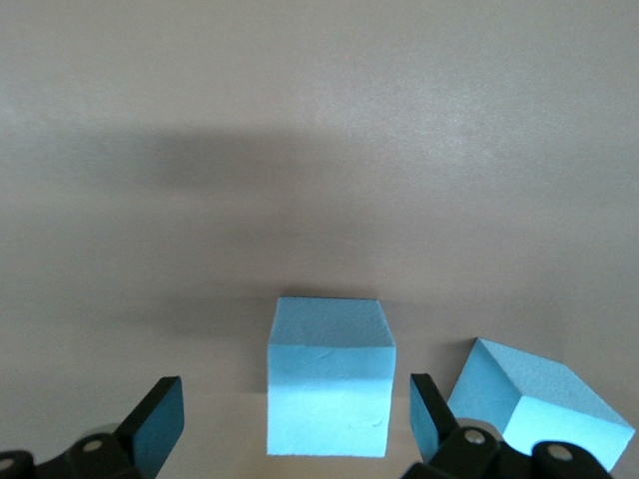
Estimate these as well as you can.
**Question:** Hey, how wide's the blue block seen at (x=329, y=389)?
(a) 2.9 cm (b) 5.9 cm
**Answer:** b

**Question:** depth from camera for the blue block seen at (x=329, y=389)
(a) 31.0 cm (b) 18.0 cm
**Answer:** b

